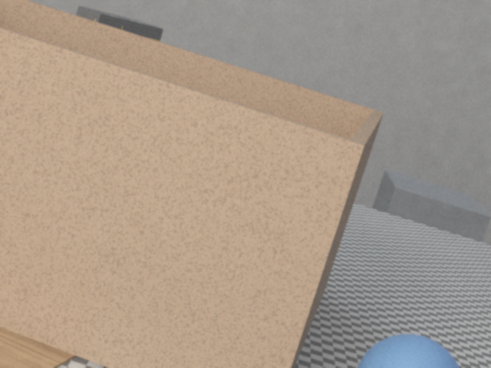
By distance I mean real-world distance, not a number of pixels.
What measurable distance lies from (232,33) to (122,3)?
1.808ft

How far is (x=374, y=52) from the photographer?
14.694ft

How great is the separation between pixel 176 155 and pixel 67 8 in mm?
3688

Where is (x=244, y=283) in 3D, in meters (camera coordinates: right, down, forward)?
(-0.001, 0.056, 0.487)

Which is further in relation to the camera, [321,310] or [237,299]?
[321,310]

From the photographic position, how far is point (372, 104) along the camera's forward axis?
14.948 feet

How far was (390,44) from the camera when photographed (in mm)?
4492

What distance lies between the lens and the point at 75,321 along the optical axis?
510mm

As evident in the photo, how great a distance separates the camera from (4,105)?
49.9 cm

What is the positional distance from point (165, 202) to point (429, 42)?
4249 mm

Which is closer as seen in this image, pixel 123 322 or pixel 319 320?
pixel 123 322

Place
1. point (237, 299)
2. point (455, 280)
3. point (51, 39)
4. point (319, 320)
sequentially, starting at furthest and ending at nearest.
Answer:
point (455, 280) > point (51, 39) > point (319, 320) > point (237, 299)

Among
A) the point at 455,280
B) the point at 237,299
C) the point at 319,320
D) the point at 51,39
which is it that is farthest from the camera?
the point at 455,280

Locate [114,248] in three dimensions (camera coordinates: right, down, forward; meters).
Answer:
(-0.075, 0.037, 0.499)

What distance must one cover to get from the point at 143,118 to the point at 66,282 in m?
0.108

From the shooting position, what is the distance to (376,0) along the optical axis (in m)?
4.405

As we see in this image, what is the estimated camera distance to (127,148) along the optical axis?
48.9 centimetres

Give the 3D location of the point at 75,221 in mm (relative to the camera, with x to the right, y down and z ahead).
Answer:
(-98, 21, 501)

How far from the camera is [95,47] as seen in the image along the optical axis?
0.787 meters

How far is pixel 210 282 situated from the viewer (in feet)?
1.610

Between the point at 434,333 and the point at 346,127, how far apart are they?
199 millimetres

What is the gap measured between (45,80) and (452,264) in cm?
69.8
